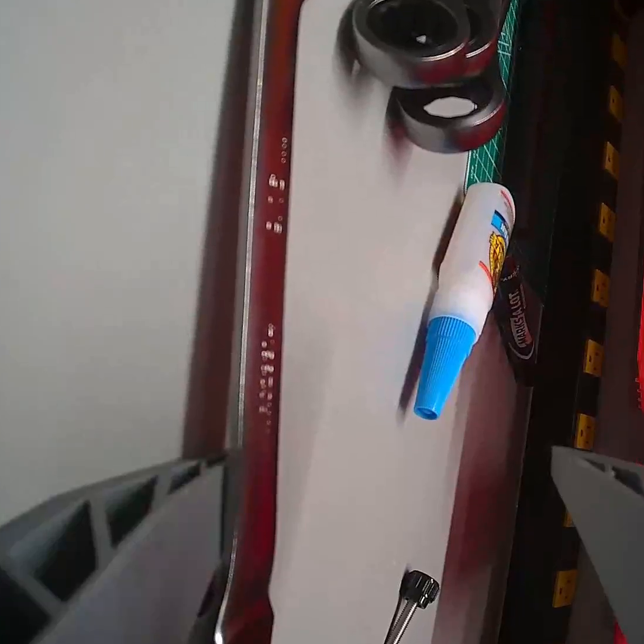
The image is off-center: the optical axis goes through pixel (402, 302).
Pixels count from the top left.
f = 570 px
Q1. Output the position of the small screw relative to the camera: x, y, z in inches, axes x right, y up, z forward.
A1. 0.1, -4.8, 8.6

Q2. Relative to the camera, what is the 3D location of the glue bottle? Give three values in inches along the axes x right, y up, z forward.
A2. 0.9, 0.2, 8.6

